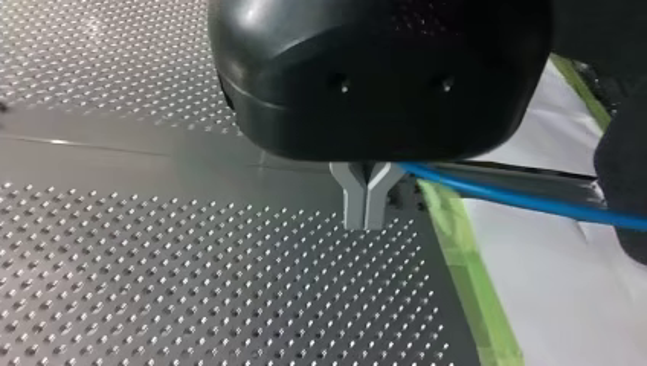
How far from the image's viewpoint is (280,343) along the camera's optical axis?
429mm

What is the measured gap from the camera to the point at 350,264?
20.03 inches

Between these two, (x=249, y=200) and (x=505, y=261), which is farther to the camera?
(x=505, y=261)

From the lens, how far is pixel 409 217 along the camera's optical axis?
0.58 metres

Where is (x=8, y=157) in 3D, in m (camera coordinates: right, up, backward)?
(-0.334, 0.041, -0.485)

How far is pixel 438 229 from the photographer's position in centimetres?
57.5

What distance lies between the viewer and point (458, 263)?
0.55 m

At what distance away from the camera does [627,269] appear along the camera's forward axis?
625 millimetres

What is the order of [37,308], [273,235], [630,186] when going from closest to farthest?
[37,308] < [273,235] < [630,186]

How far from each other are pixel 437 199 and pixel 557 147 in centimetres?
31.5

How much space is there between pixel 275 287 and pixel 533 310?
0.30 meters

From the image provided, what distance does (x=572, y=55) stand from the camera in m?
1.02

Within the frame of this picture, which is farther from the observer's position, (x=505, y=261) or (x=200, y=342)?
(x=505, y=261)

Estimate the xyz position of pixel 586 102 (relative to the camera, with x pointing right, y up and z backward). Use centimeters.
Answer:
(50.8, 18.7, -91.8)

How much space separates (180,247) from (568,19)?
3.118ft

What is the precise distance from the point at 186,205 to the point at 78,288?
13.4cm

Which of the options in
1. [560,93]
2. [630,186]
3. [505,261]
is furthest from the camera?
[560,93]

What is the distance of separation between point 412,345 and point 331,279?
4.09 inches

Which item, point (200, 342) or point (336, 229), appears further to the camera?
point (336, 229)

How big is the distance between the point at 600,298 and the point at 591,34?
0.67m

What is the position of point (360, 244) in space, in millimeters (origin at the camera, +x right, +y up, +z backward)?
(37, -54, -530)

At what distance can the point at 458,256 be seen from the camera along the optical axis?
555 mm

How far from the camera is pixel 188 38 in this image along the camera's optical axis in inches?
27.72
